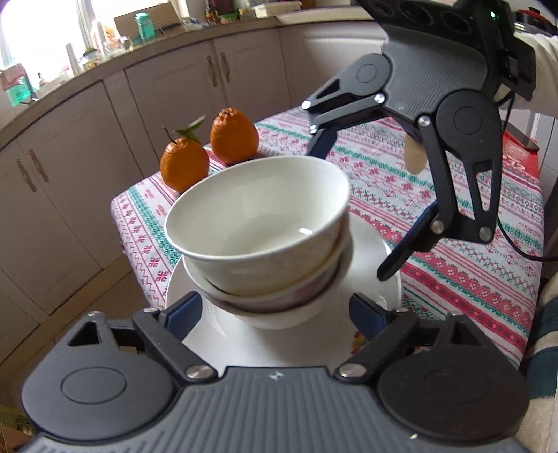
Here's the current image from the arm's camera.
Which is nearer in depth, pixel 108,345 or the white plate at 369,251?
pixel 108,345
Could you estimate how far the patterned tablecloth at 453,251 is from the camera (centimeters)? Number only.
23.4
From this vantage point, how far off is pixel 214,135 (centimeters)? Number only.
38.7
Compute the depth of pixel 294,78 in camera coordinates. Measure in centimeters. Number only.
115.5
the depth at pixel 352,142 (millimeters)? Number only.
436
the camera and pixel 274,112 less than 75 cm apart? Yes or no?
no
